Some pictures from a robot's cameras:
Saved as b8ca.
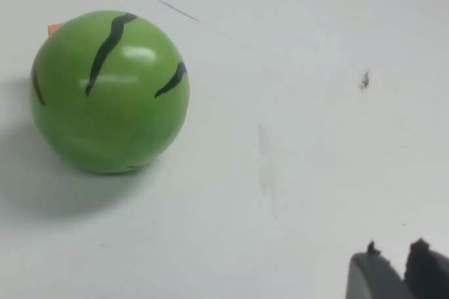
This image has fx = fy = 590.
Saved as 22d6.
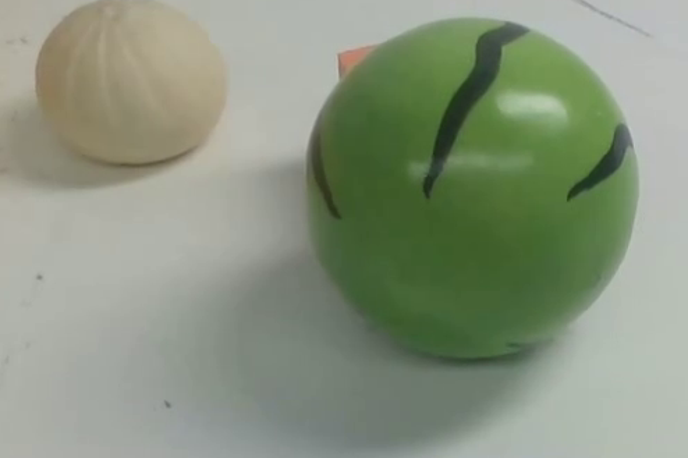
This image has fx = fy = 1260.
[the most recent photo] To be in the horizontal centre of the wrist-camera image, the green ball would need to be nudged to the left.
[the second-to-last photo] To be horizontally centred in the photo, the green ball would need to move right.
